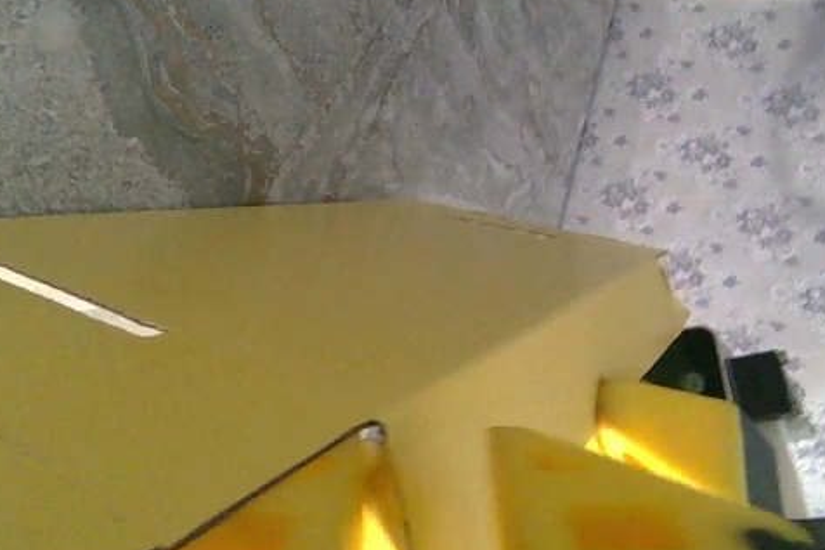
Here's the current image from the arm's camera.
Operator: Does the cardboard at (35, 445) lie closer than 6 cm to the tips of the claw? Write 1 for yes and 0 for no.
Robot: 1
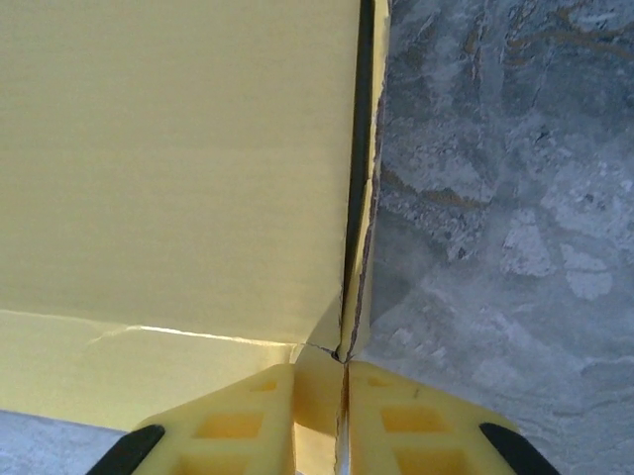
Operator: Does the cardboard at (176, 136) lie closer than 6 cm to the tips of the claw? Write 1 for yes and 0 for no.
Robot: 0
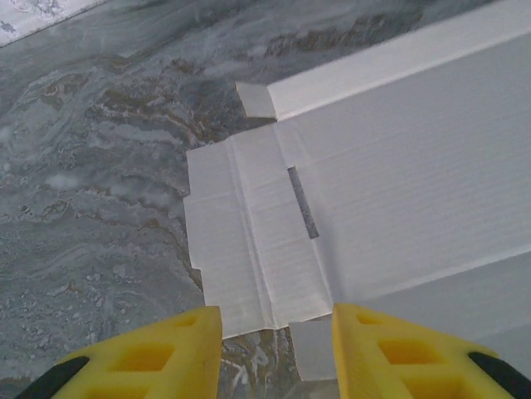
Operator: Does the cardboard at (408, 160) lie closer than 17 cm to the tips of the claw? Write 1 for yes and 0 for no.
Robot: 1
